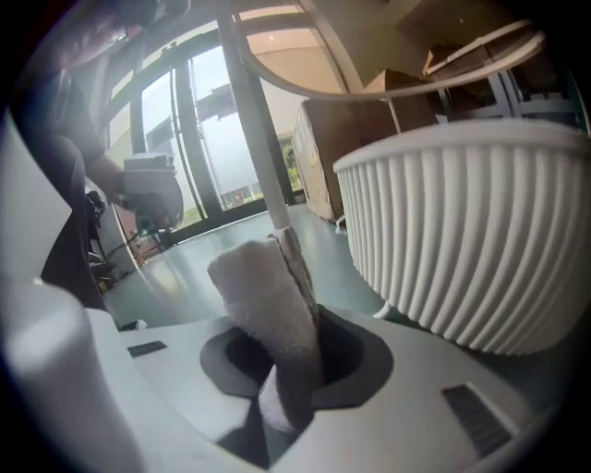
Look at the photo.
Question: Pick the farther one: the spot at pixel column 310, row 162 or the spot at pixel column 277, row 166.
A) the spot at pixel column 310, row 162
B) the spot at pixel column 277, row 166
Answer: B

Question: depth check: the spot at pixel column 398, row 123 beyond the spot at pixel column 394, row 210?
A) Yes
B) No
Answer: A

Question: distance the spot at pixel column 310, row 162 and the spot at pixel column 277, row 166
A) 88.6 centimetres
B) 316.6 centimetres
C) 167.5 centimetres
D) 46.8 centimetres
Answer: A

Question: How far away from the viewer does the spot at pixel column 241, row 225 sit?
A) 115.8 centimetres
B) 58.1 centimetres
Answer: A

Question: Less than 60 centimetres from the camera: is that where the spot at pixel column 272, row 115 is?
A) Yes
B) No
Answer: B

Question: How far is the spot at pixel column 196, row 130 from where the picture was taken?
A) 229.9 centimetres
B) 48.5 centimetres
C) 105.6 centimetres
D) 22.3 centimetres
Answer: C

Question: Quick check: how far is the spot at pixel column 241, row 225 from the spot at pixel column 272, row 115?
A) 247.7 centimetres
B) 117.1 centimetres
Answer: B

